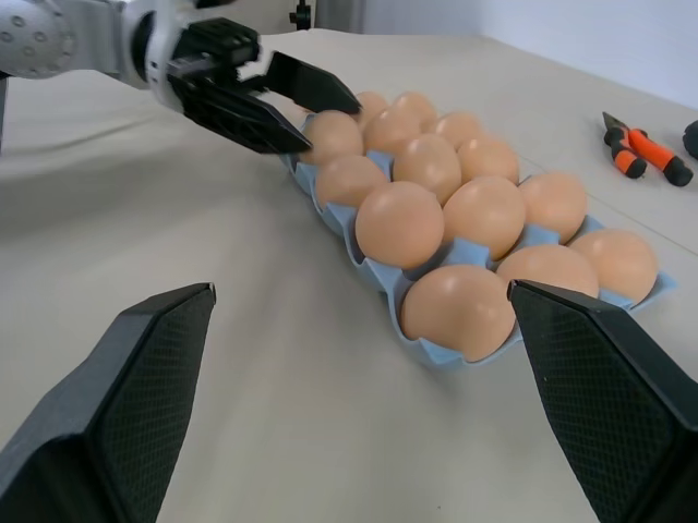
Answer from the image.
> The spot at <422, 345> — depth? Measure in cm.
16.8 centimeters
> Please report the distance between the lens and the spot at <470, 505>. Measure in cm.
14.4 centimeters
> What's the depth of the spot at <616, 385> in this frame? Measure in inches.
2.6 inches
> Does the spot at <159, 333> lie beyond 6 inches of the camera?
No
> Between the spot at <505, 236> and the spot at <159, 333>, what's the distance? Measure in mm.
188 millimeters
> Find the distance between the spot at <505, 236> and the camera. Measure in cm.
22.0 centimeters
